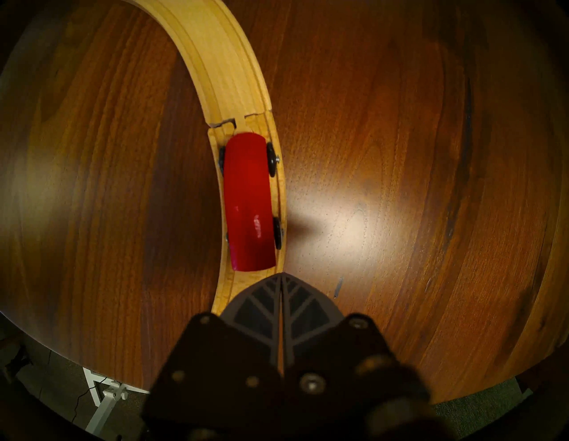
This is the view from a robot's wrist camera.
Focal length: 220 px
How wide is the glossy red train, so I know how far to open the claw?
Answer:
roughly 2.5 centimetres
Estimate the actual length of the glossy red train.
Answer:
I make the glossy red train about 7.6 centimetres.
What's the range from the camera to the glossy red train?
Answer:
Looks like 11.0 centimetres.
